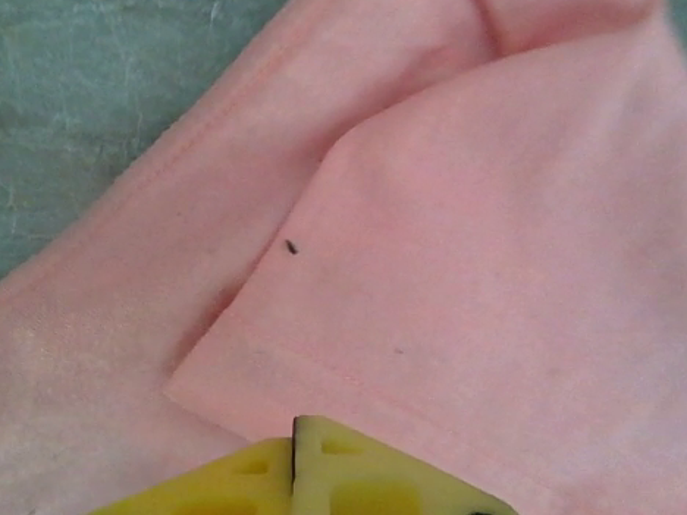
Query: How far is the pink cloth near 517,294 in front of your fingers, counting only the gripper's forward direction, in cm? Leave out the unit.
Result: 4.9
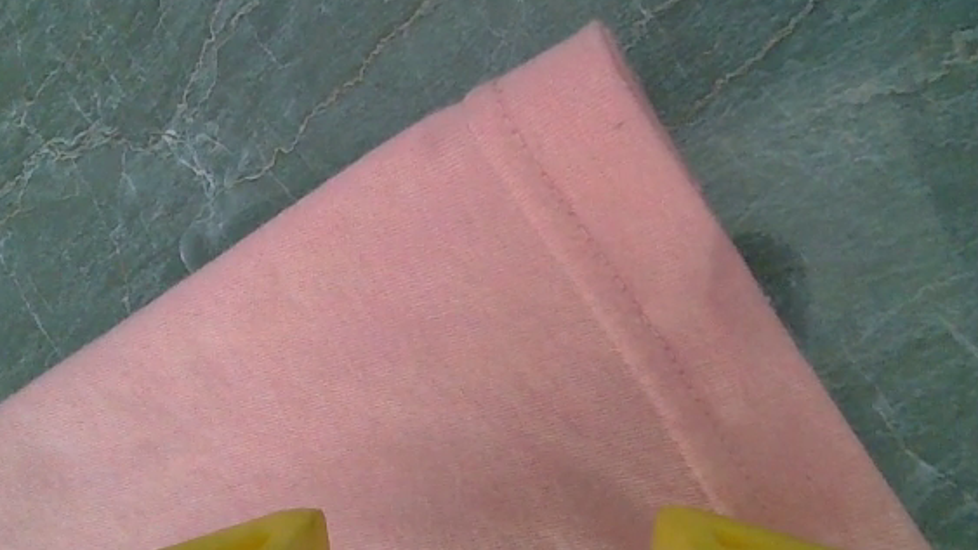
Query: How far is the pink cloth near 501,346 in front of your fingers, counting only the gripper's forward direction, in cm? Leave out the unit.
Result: 2.6
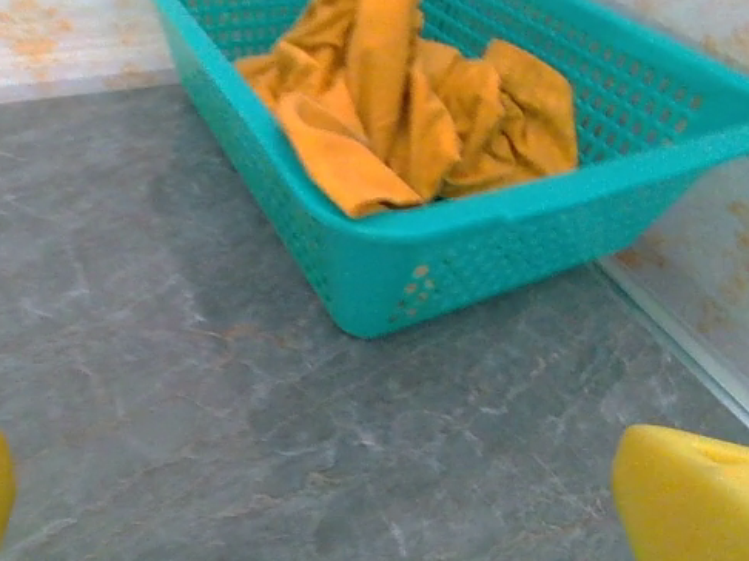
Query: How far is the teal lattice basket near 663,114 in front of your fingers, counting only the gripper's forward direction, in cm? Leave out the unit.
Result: 25.8
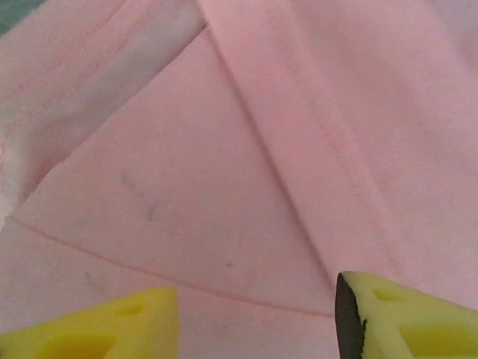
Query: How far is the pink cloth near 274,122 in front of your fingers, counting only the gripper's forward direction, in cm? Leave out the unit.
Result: 5.5
